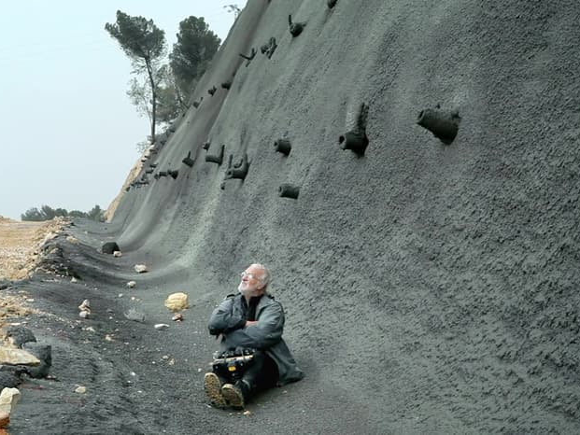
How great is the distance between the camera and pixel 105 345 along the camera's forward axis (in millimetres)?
6746

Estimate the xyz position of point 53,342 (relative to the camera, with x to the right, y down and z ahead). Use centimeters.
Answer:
(-181, 96, 610)

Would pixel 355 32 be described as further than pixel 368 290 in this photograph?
Yes

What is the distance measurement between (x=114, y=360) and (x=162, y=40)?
34.1 metres

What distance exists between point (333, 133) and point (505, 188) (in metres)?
3.24

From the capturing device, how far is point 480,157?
4691 mm

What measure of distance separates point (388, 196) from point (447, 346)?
1636 millimetres

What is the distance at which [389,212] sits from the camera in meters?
5.71

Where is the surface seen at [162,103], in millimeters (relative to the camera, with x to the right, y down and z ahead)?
(-6607, -5960, 41213)

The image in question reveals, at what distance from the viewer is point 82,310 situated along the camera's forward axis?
821 centimetres

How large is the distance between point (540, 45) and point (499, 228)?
1089mm

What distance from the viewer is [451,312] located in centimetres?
452

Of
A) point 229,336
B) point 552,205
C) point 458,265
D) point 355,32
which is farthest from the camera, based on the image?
point 355,32

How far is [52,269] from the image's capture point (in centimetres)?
1070

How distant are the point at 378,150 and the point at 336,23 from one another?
3.41m

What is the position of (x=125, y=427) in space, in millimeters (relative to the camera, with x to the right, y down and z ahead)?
(-872, 1119, 4211)

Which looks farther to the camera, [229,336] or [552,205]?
[229,336]

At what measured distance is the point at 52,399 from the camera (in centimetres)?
433

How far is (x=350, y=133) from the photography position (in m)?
6.42

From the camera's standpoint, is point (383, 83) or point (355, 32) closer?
point (383, 83)

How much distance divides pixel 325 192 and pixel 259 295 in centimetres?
161

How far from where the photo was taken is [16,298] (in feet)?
25.7

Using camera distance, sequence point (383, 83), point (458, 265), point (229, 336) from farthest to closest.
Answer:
point (383, 83), point (229, 336), point (458, 265)
